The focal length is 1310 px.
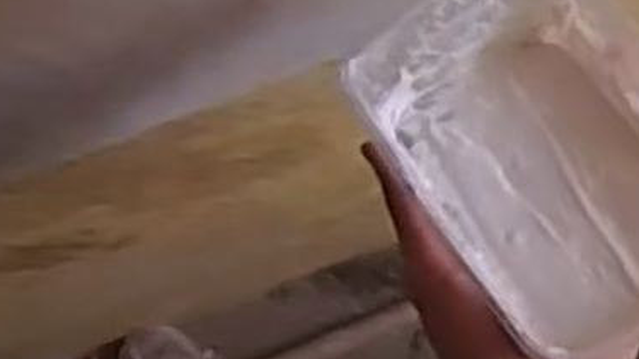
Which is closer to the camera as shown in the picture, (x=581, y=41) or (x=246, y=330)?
(x=581, y=41)

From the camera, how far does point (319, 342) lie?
1.654 meters

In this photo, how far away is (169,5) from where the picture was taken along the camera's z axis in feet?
2.090

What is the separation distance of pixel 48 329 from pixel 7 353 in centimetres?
5.4

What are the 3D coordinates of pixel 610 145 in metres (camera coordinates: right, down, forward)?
(0.126, -0.015, 0.560)

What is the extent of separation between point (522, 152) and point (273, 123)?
326 mm

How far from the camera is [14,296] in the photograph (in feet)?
4.765

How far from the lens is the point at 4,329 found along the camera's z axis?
1.492 m

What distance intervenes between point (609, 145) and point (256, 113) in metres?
0.326

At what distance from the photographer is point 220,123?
0.835 metres

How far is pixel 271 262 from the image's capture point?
164.7cm

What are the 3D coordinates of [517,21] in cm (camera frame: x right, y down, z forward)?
(9.0, -7.2, 59.2)

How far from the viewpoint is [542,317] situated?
545 mm

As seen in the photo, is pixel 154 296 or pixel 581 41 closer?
pixel 581 41

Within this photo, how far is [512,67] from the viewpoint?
0.588 metres

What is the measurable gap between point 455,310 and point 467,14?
0.127m

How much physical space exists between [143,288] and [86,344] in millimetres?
103

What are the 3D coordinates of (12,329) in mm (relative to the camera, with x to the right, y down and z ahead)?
(-335, 164, 1503)

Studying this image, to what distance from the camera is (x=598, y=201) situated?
1.819 feet

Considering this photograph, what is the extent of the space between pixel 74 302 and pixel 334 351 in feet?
1.018
